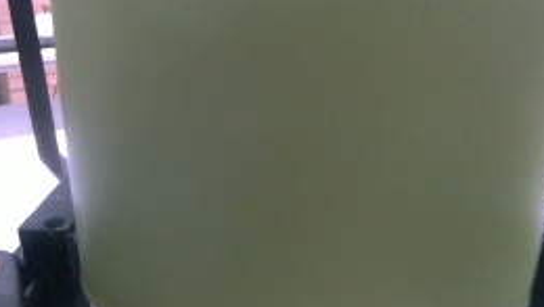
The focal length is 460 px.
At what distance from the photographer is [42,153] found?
30.8 cm

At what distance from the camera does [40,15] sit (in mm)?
1464

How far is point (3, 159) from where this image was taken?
0.998ft

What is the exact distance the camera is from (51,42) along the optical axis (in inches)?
48.87
